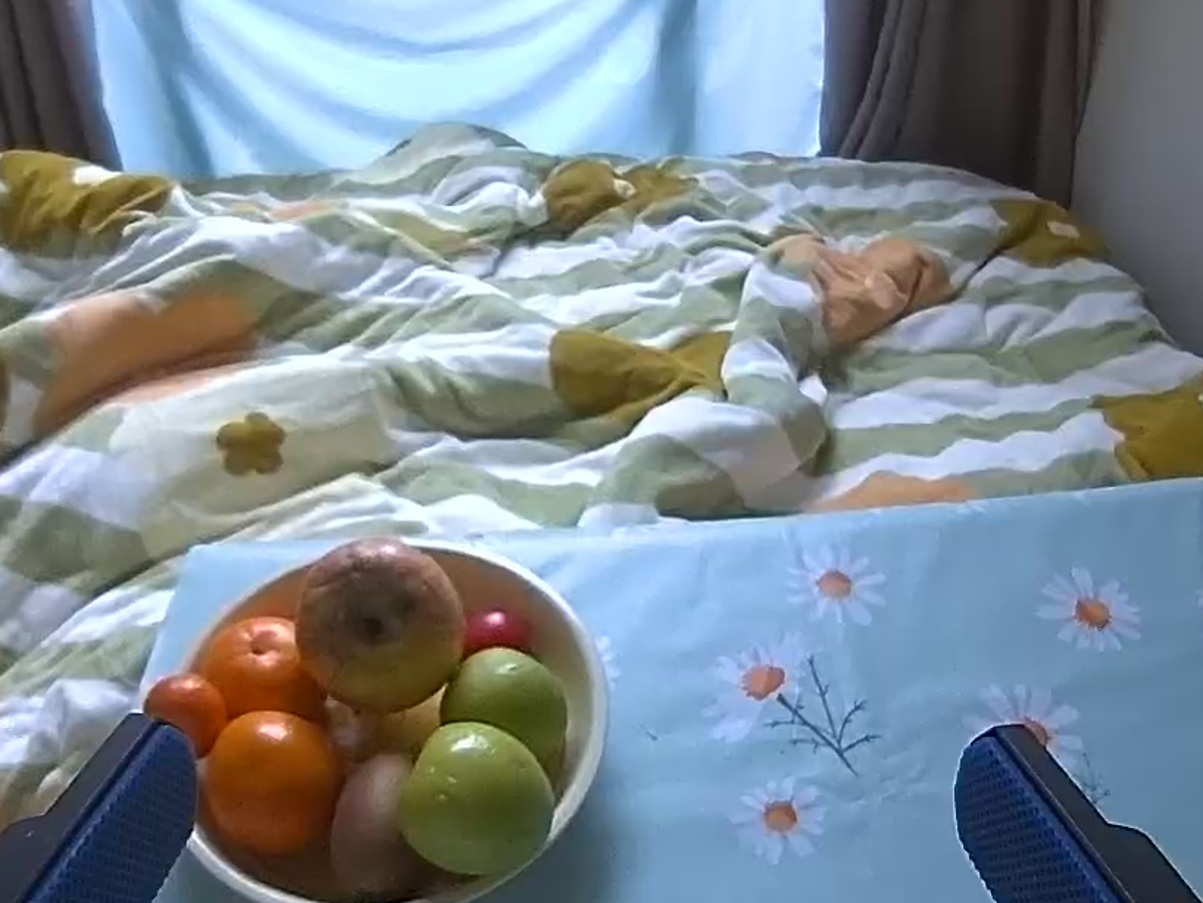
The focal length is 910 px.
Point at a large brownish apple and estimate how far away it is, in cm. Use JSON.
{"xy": [378, 618], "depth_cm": 35.5}
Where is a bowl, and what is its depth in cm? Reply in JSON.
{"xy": [288, 884], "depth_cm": 32.9}
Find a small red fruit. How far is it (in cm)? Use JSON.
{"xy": [493, 624], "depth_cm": 41.6}
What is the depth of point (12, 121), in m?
1.248
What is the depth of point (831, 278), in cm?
100.7
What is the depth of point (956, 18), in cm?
131.5
